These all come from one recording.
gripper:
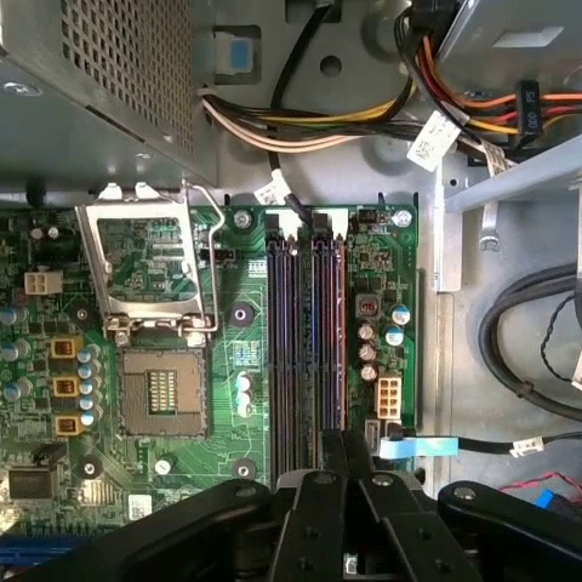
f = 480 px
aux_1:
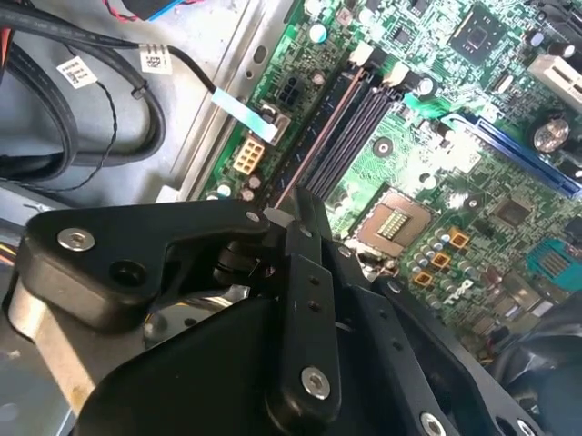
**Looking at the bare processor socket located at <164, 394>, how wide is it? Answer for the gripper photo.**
4.0 cm

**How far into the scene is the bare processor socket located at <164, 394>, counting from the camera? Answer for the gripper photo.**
22.4 cm

